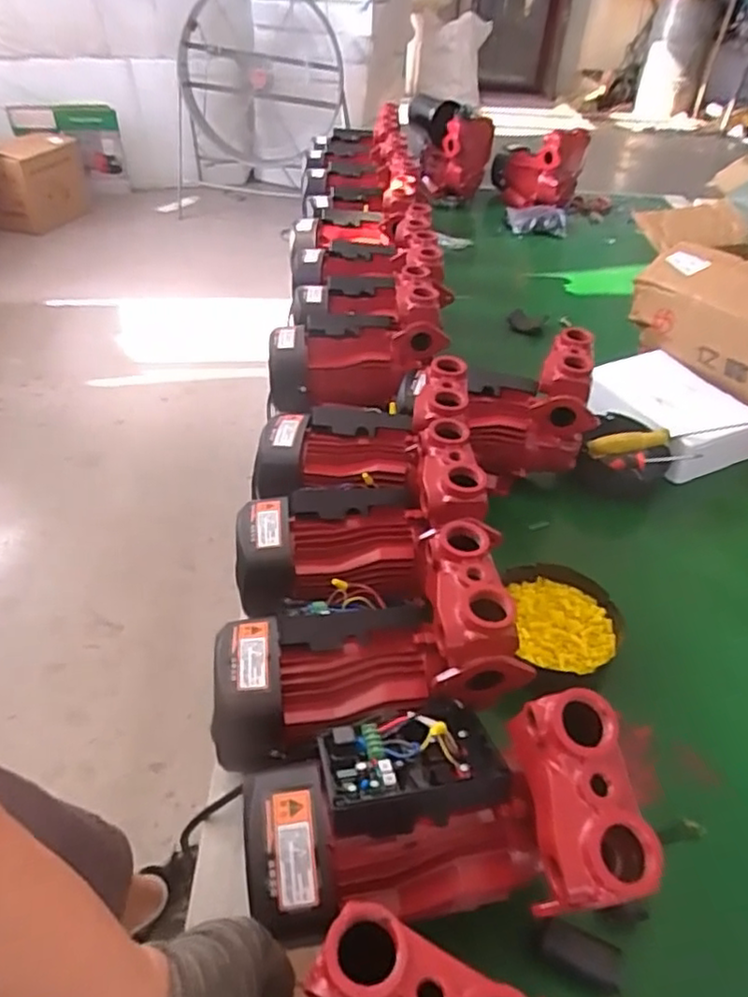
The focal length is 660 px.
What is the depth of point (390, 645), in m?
0.509
